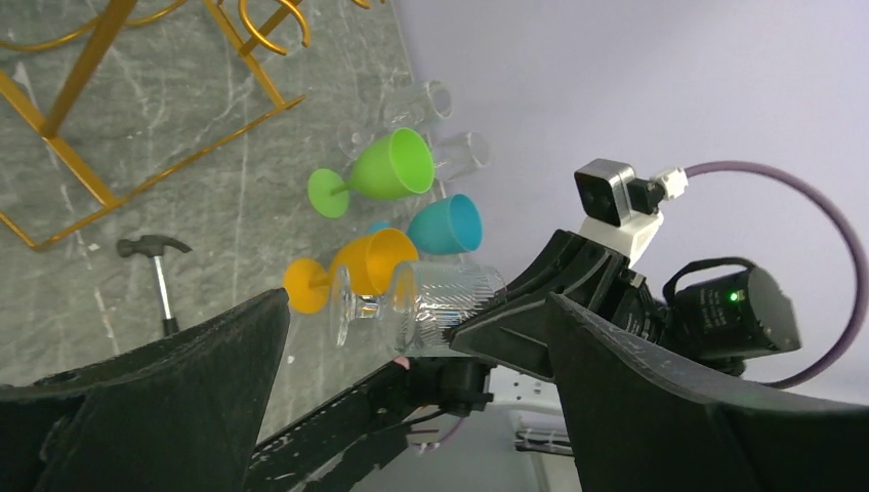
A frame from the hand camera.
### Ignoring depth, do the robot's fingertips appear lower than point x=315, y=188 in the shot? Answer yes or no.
yes

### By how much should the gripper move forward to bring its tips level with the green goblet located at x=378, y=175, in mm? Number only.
328

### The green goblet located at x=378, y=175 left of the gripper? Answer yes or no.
yes

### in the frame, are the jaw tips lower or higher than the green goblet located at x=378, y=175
lower

